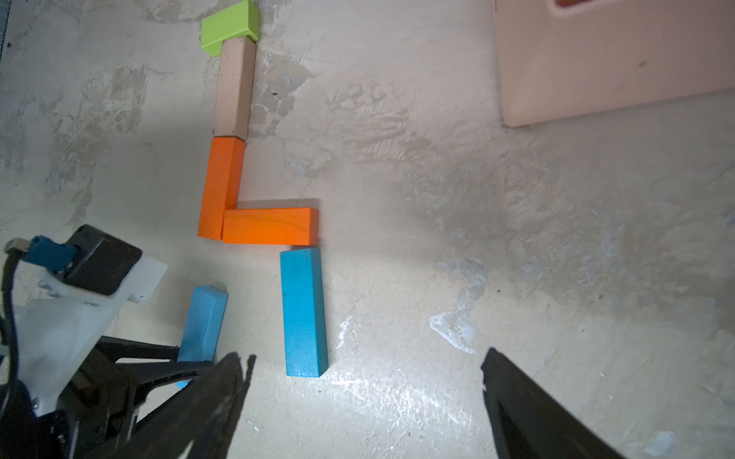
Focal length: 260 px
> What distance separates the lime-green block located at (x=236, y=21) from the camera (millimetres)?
251 mm
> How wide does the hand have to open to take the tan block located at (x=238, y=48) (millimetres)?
34 mm
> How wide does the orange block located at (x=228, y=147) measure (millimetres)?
32 mm
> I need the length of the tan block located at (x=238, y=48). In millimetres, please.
92 mm
